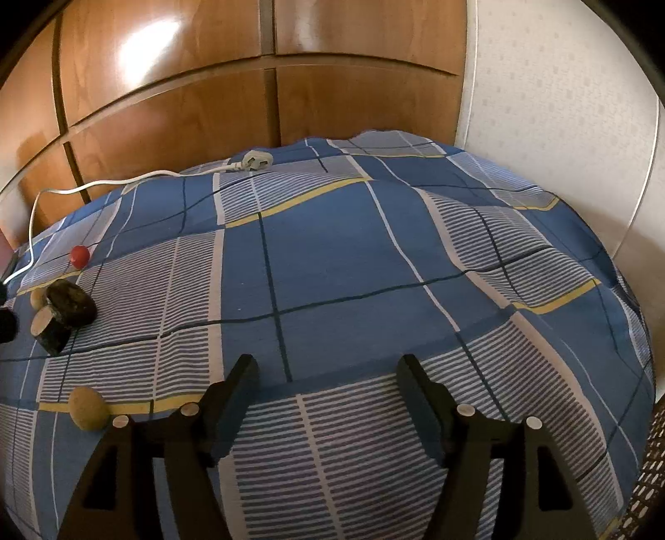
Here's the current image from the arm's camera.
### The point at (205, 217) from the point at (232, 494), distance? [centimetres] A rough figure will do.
Best guess: 23 centimetres.

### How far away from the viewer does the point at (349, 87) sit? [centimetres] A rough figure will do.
34 centimetres.

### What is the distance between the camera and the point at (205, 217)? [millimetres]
About 223 millimetres from the camera.

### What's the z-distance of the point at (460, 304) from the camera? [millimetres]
147 millimetres or so.

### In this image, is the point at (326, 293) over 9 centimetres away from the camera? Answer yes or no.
yes

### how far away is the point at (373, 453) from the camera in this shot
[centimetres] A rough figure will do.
The camera is 9 centimetres from the point at (373, 453).

